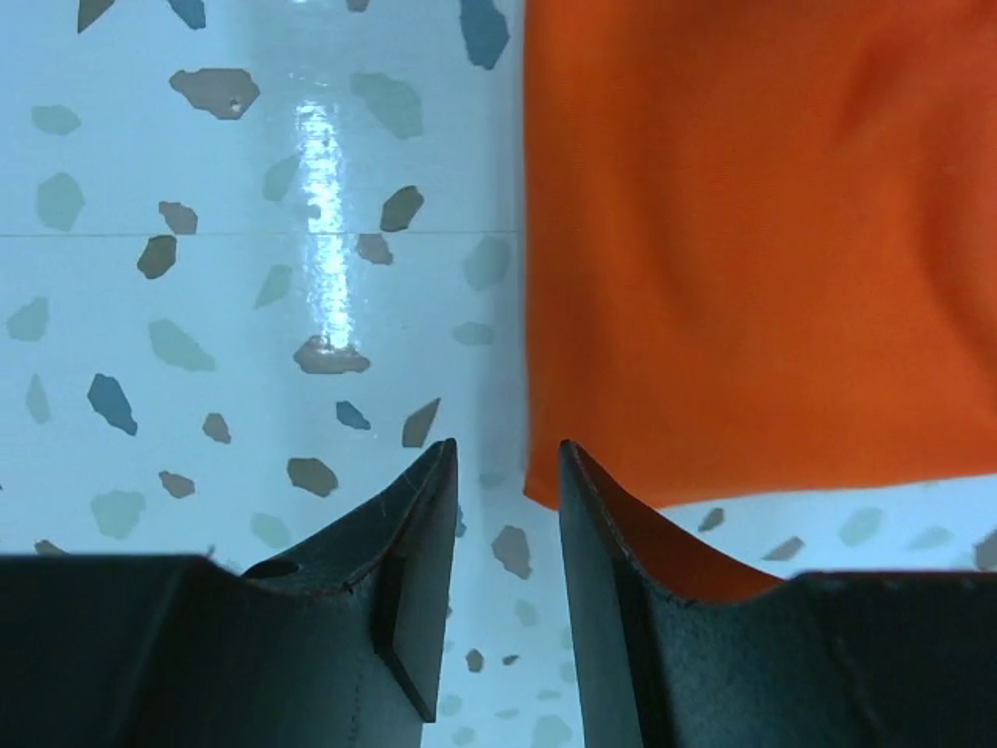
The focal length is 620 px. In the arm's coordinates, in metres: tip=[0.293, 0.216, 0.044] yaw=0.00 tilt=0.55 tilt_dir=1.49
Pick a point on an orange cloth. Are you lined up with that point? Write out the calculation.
Orange cloth: at (764, 175)
Spot straight below the gripper: (501, 408)
Error right in the image: about 0.066 m
Error up in the image: about 0.065 m
Image right, in the arm's axes = (cos(yaw), sin(yaw)) = (cos(0.00), sin(0.00)) = (1.000, 0.000)
Image up, in the arm's axes = (-sin(yaw), cos(yaw)) = (0.000, 1.000)
Move = error right * image right + error up * image up = 0.066 * (1.000, 0.000) + 0.065 * (0.000, 1.000) = (0.066, 0.065) m
Target = tip + move = (0.293, 0.216) + (0.066, 0.065) = (0.359, 0.281) m
Length of the move = sqrt(0.066^2 + 0.065^2) = 0.093 m
Lined up (within 0.02 m)? 0.093 >= 0.02, so no
